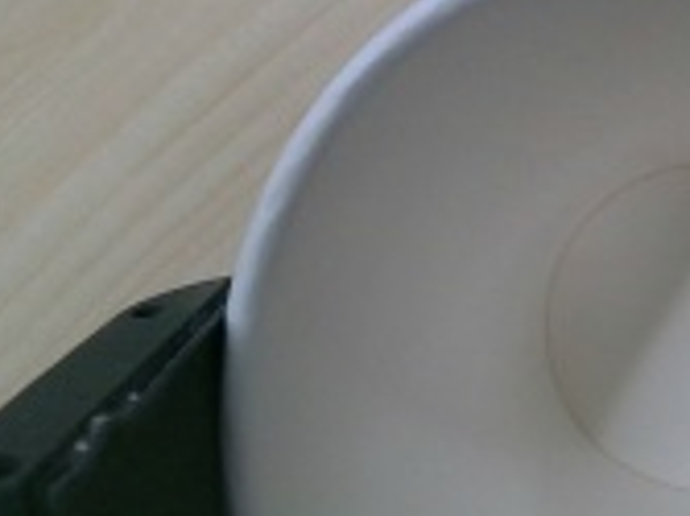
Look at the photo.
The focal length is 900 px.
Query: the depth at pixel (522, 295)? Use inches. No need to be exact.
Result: approximately 4 inches
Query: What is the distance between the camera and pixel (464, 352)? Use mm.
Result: approximately 103 millimetres
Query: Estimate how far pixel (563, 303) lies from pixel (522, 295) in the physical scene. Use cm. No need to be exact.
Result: approximately 1 centimetre
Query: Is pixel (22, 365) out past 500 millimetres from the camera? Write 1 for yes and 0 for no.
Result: 0
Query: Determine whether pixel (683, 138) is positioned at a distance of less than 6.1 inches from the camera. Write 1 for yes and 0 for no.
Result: 1
